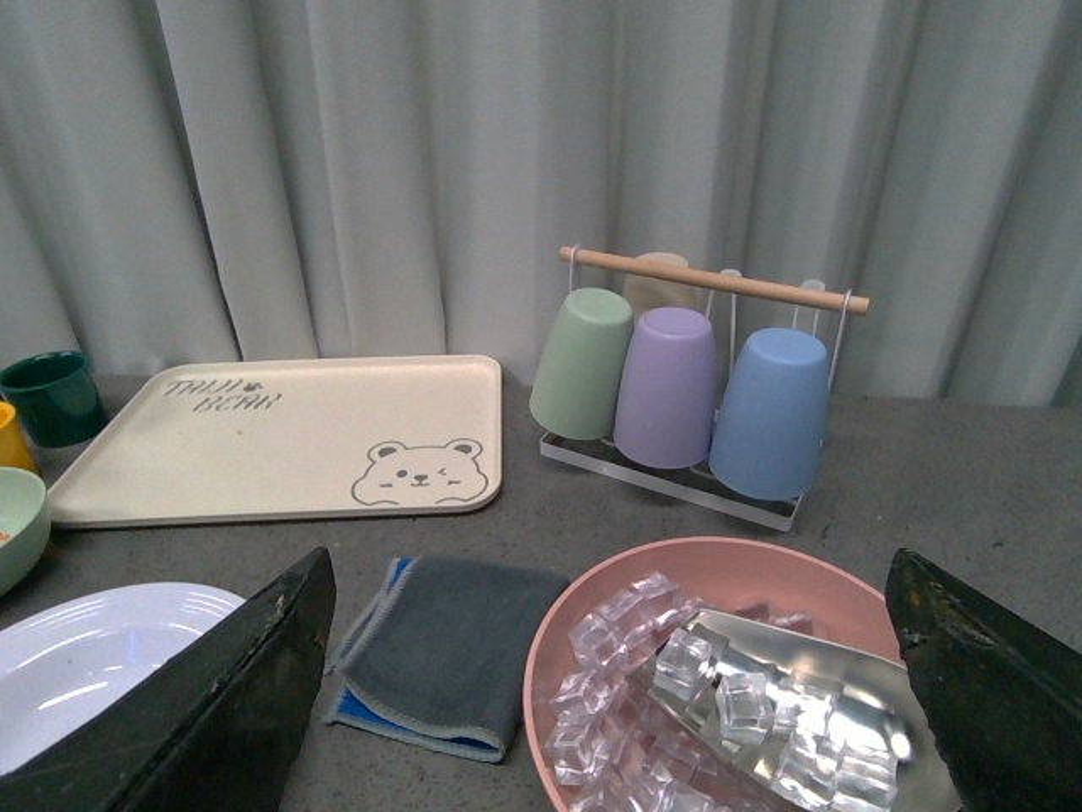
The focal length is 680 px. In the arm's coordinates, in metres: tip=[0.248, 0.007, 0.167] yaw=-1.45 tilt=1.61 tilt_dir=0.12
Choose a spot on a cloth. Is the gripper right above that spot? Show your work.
Cloth: pixel (450, 652)
Going straight down, the gripper lands: below the picture
Offset right in the picture ≈ -0.073 m
Offset up in the picture ≈ 0.223 m
Picture right, in the arm's axes = (cos(yaw), sin(yaw)) = (cos(-1.45), sin(-1.45)) = (0.121, -0.993)
Picture up, in the arm's axes = (-sin(yaw), cos(yaw)) = (0.993, 0.121)
Move = offset right × picture right + offset up × picture up = -0.073 × (0.121, -0.993) + 0.223 × (0.993, 0.121) = (0.213, 0.099) m
Target = tip + move = (0.248, 0.007) + (0.213, 0.099) = (0.461, 0.106) m
Length of the move = √(0.213² + 0.099²) = 0.235 m
Lined up (within 0.02 m)? 0.235 ≥ 0.02, so no
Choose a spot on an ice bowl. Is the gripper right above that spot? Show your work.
Ice bowl: pixel (744, 554)
Going straight down, the gripper lands: below the picture
Offset right in the picture ≈ 0.100 m
Offset up in the picture ≈ 0.220 m
Picture right, in the arm's axes = (cos(yaw), sin(yaw)) = (cos(-1.45), sin(-1.45)) = (0.121, -0.993)
Picture up, in the arm's axes = (-sin(yaw), cos(yaw)) = (0.993, 0.121)
Move = offset right × picture right + offset up × picture up = 0.100 × (0.121, -0.993) + 0.220 × (0.993, 0.121) = (0.231, -0.073) m
Target = tip + move = (0.248, 0.007) + (0.231, -0.073) = (0.479, -0.066) m
Length of the move = √(0.231² + (-0.073)²) = 0.242 m
Lined up (within 0.02 m)? 0.242 ≥ 0.02, so no
